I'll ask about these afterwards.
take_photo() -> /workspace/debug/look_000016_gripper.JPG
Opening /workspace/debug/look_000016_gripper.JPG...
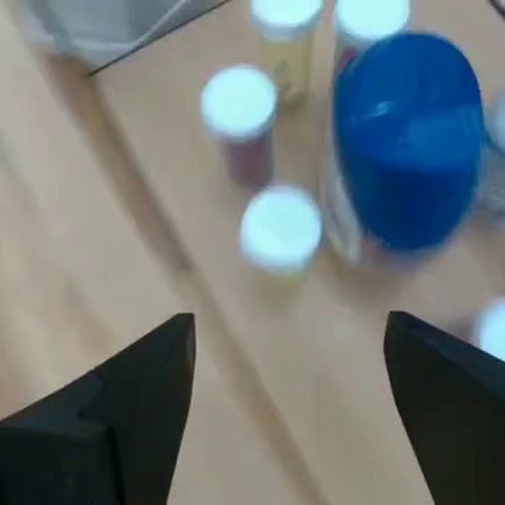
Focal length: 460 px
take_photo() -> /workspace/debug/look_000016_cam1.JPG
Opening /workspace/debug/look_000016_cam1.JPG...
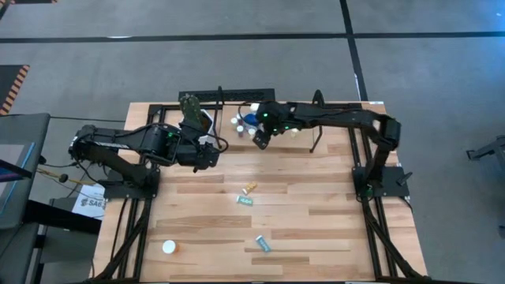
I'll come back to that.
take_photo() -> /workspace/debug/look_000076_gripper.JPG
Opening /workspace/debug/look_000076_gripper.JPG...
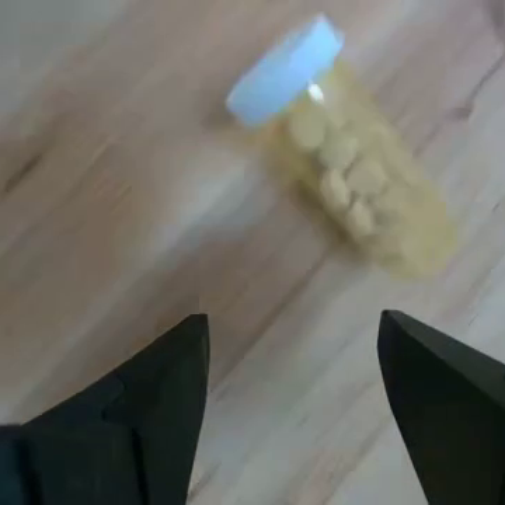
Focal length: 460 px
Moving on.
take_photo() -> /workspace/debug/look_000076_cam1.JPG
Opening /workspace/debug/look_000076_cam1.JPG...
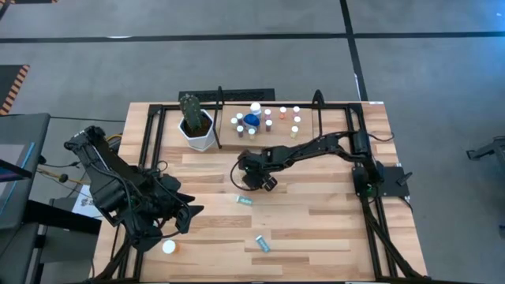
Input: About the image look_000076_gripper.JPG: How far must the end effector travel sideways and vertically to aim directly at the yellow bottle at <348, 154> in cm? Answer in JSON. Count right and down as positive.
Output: {"right_cm": 1.5, "down_cm": -3.9}
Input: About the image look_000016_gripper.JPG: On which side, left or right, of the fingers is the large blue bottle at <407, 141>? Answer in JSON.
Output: {"answer": "right"}
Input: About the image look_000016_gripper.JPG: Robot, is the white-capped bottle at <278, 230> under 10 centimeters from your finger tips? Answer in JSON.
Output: {"answer": true}
